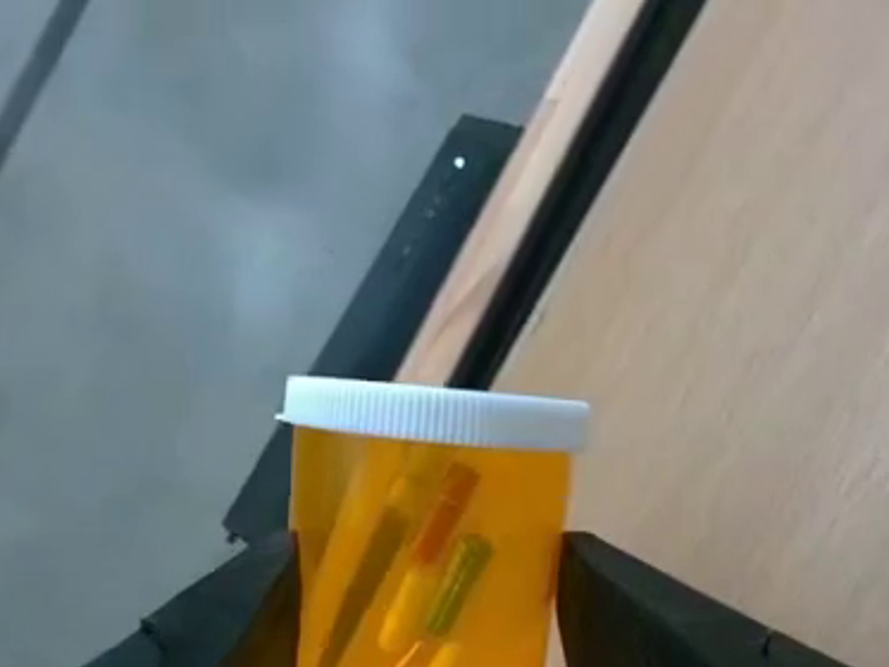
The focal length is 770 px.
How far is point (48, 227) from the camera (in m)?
1.405
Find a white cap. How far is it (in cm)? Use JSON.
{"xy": [470, 418], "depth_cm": 9.0}
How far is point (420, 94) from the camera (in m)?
1.223
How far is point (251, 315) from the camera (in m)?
1.255
